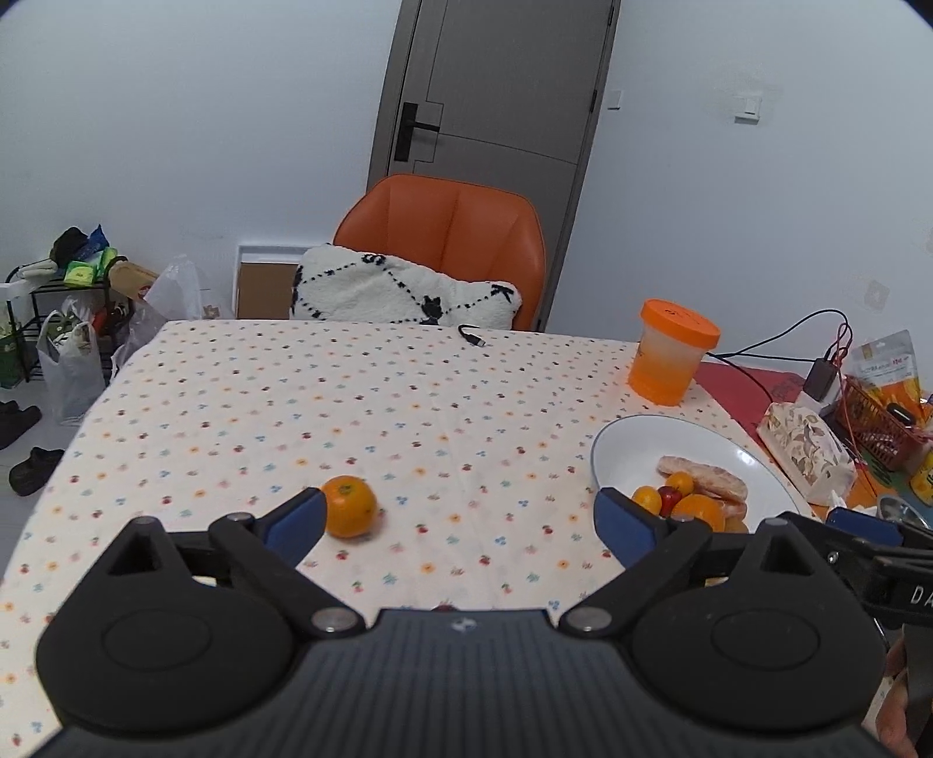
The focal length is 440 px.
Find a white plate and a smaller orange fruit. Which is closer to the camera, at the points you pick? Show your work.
White plate: pixel (630, 446), depth ≈ 35.5 cm
Smaller orange fruit: pixel (351, 501), depth ≈ 24.2 cm
Comparison: 24.2 < 35.5
Answer: smaller orange fruit
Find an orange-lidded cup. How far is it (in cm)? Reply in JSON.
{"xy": [678, 335], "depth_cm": 43.7}
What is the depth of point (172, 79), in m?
1.016
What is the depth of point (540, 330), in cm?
201.1
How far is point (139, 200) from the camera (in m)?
1.224
